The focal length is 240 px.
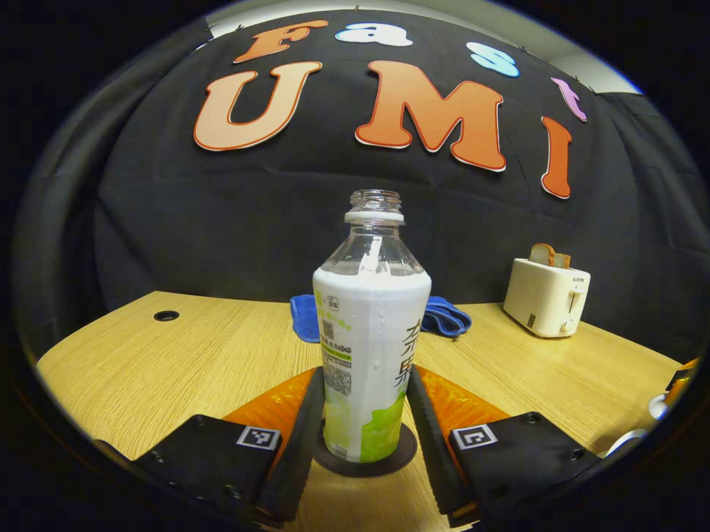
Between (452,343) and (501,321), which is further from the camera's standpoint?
(501,321)

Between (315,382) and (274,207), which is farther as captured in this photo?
(274,207)

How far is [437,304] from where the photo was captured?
1.203 feet

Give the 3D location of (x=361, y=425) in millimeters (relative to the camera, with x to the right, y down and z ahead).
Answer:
(3, 102, 104)

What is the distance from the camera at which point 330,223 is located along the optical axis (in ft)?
1.441

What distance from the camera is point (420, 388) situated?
106mm

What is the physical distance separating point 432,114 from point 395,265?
0.477 metres

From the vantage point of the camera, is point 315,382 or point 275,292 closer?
point 315,382

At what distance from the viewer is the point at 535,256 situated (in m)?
0.436

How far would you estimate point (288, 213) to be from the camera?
16.74 inches

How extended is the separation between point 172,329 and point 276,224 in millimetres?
289

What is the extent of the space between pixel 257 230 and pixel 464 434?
0.461 m

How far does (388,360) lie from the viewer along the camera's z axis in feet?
0.313

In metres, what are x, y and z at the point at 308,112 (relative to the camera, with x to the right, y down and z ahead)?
(-0.094, -0.342, 0.365)

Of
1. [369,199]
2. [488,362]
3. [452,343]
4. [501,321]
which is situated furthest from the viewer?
[501,321]

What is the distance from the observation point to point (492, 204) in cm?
44.1

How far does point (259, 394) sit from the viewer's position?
189 mm

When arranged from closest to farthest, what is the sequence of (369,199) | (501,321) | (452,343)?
(369,199)
(452,343)
(501,321)

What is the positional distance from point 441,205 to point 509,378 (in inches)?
14.88

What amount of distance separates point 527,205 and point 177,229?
0.810 m

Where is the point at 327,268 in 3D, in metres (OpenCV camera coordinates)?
(-0.012, 0.001, 0.098)

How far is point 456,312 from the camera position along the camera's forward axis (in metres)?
0.380

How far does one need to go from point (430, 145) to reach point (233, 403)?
54.8cm
